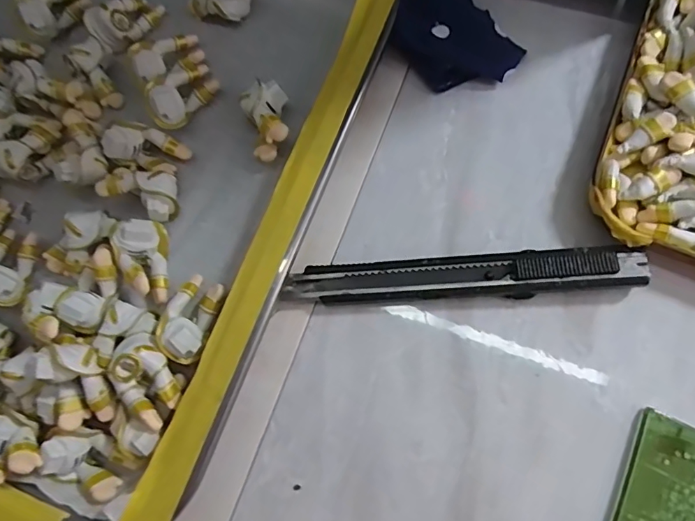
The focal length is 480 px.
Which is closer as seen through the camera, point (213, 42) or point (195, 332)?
point (195, 332)

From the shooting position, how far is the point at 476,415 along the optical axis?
169mm

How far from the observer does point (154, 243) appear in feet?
0.615

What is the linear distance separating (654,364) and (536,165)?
0.085 m

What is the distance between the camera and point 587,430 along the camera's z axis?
164 millimetres

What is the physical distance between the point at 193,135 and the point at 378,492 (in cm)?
15.9

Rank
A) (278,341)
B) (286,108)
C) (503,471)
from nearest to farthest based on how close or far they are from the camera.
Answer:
(503,471)
(278,341)
(286,108)

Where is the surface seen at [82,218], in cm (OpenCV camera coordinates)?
(-9.8, -1.6, 18.6)

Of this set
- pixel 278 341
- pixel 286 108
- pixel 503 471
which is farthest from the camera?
pixel 286 108

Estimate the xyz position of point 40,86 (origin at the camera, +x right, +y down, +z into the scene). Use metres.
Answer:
(-0.128, -0.072, 0.209)

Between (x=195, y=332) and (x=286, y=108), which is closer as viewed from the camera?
(x=195, y=332)

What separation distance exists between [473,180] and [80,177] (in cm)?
15.5

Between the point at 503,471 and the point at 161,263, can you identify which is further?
the point at 161,263

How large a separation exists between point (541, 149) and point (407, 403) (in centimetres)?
11.4

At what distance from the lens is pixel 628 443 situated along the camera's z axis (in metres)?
0.160

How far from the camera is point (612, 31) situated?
0.202 meters

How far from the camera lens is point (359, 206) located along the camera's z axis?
197 millimetres

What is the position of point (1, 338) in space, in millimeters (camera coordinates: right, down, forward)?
(-128, 29, 186)

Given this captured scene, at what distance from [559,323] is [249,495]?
0.419 ft

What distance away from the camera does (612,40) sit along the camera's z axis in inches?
7.87

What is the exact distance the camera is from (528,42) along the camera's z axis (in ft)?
0.668

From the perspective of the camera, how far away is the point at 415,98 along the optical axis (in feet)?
0.676

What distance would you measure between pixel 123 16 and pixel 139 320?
138 mm
